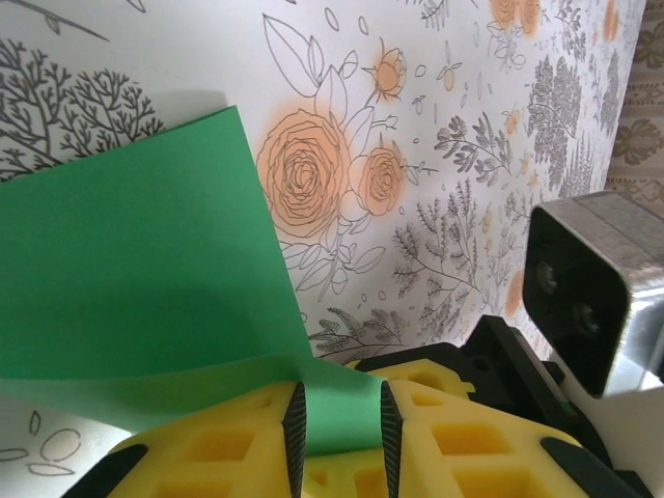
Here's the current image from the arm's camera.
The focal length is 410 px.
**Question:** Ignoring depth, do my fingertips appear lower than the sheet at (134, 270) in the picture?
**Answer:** Yes

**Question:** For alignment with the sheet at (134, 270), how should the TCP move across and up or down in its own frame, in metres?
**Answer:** Left 0.046m, up 0.029m

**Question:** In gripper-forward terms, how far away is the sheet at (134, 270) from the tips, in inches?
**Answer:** 0.3in

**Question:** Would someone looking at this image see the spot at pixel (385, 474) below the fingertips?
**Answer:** Yes

